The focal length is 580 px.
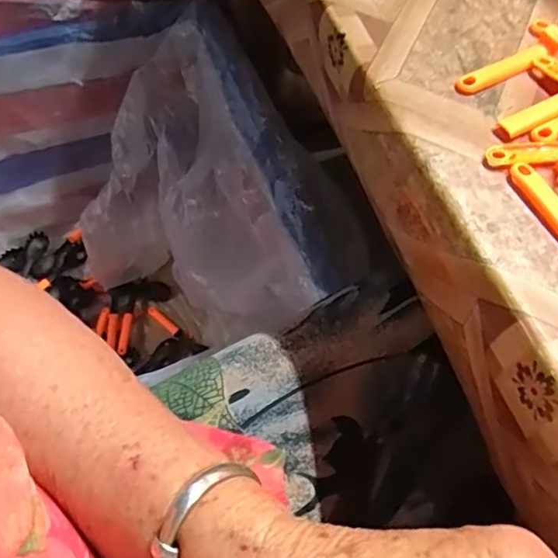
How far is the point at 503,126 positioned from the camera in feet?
1.15

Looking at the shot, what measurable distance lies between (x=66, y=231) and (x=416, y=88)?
35.18 inches

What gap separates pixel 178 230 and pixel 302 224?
0.764ft

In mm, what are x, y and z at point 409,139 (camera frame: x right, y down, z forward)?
(78, -83, 345)

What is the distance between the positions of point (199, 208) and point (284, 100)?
0.47 metres

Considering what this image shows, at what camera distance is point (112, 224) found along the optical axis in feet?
2.99

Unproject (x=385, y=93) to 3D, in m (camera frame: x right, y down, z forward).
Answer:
(0.067, -0.117, 0.364)

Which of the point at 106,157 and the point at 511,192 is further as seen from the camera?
the point at 106,157

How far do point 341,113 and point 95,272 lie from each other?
0.71 metres

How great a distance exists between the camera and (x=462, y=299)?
0.33 metres

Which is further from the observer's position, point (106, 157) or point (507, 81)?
point (106, 157)

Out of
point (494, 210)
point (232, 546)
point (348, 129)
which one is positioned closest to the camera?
point (232, 546)

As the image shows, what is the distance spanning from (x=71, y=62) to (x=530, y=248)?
767 mm

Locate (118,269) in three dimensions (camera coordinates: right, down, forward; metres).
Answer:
(-0.283, -0.016, 1.016)

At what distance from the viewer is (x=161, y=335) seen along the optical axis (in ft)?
3.44

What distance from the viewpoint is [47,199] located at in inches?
41.65

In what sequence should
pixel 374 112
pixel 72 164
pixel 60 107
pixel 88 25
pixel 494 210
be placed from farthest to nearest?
1. pixel 72 164
2. pixel 60 107
3. pixel 88 25
4. pixel 374 112
5. pixel 494 210

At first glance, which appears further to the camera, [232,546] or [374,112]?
[374,112]

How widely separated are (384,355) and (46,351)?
29.5 cm

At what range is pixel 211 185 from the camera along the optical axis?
76.9 cm

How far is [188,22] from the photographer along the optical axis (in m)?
0.83

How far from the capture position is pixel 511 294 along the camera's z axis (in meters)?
0.29

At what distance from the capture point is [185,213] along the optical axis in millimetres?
807
